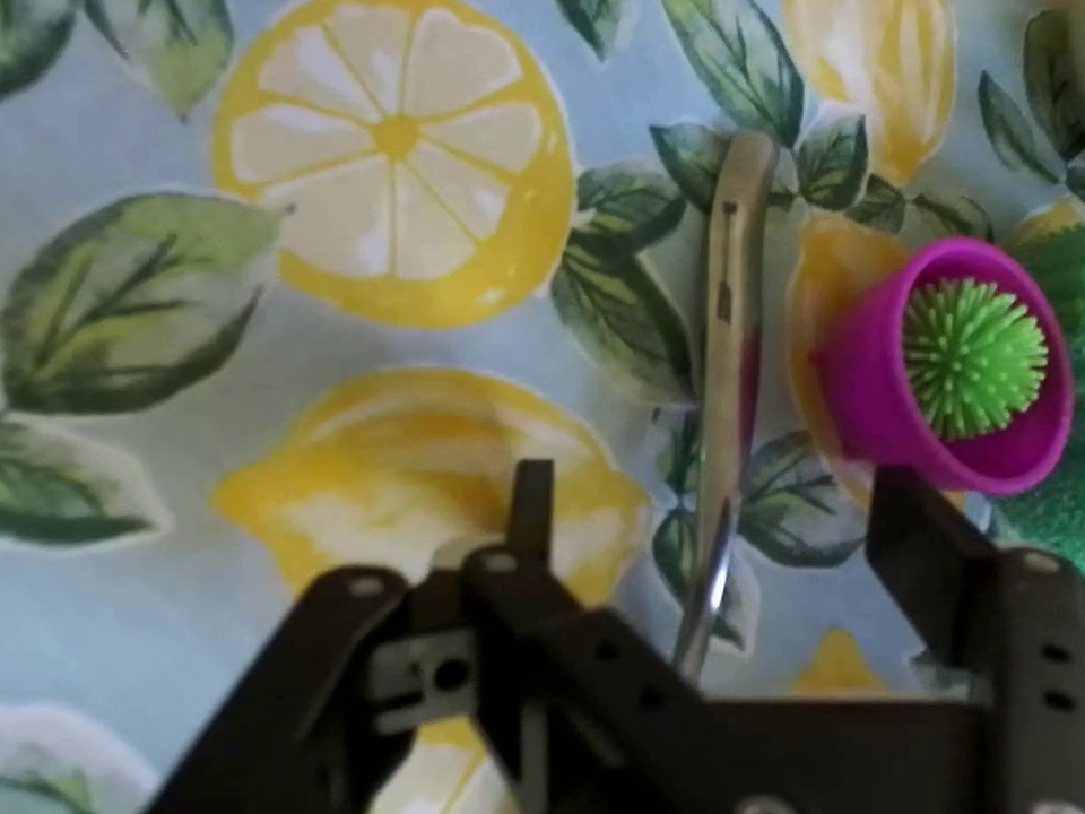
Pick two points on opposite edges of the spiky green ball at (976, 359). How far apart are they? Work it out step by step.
Physical size ≈ 3.7 cm
Endpoints: (950, 280), (1000, 429)
Size in pixels = sqrt((1000 - 950)^2 + (429 - 280)^2) = 157 px
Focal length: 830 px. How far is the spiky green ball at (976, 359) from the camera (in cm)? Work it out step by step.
Depth = focal length * physical size / size in pixels = 830 * 3.7 / 157 = 19.6 cm
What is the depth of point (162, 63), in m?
0.154
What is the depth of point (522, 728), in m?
0.102
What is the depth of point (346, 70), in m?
0.169
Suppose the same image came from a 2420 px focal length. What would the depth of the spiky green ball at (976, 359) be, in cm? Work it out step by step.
Depth = focal length * physical size / size in pixels = 2420 * 3.7 / 157 = 57.0 cm
